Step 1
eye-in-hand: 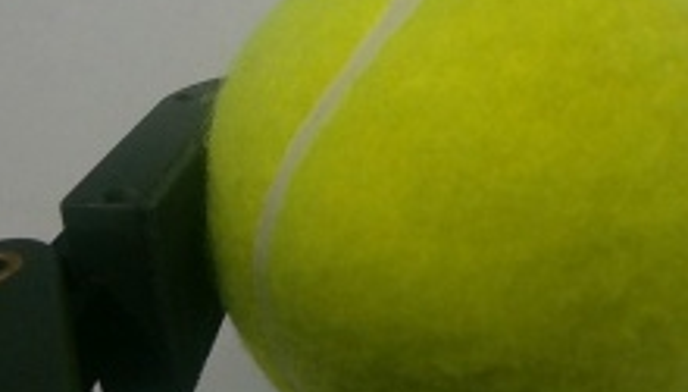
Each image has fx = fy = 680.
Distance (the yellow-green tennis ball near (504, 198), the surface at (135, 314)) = 42 mm
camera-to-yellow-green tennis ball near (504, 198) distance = 62 mm
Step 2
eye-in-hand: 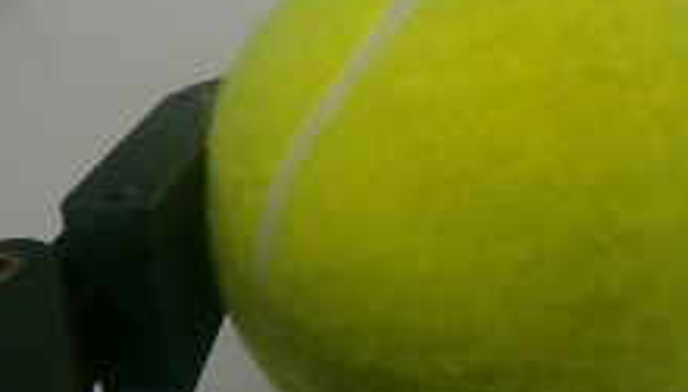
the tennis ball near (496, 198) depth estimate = 63 mm
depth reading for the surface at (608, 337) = 65 mm
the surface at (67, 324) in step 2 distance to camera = 68 mm
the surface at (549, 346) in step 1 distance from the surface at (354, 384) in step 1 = 20 mm
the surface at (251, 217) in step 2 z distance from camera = 72 mm
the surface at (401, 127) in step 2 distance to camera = 64 mm
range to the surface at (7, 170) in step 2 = 219 mm
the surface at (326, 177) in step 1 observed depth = 67 mm
